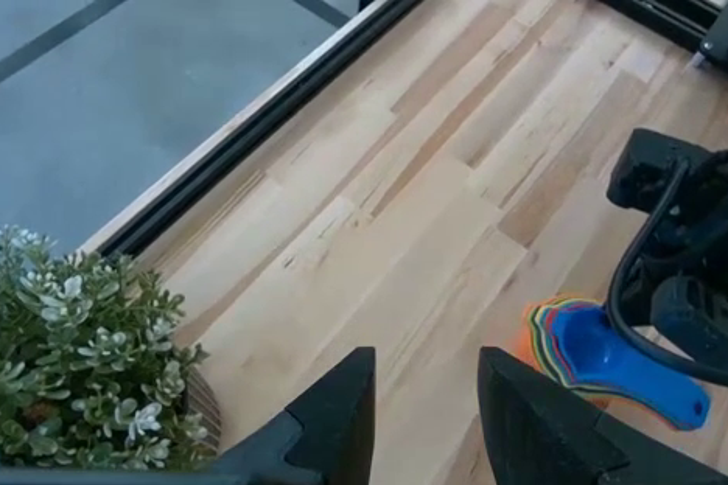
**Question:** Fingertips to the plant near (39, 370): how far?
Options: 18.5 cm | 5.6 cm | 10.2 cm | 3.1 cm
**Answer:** 18.5 cm

